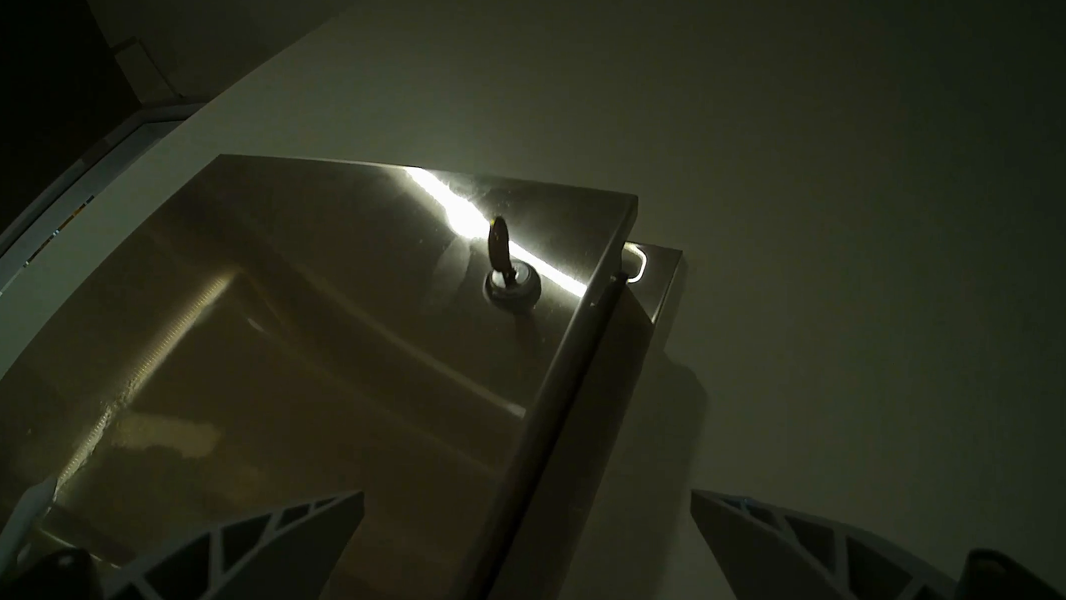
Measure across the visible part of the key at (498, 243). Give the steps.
Actual span ≈ 2.4 cm
Endpoints: (494, 219), (504, 279)
Span in pixels = √((504 − 494)² + (279 − 219)²) = 61 px
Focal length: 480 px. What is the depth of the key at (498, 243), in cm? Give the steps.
Depth = focal length × actual span / span in pixels = 480 × 2.4 / 61 = 18.9 cm
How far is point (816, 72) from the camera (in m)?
0.386
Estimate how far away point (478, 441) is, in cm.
15.9
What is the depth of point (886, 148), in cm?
31.1
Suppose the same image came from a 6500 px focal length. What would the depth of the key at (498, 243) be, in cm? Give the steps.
Depth = focal length × actual span / span in pixels = 6500 × 2.4 / 61 = 255.7 cm
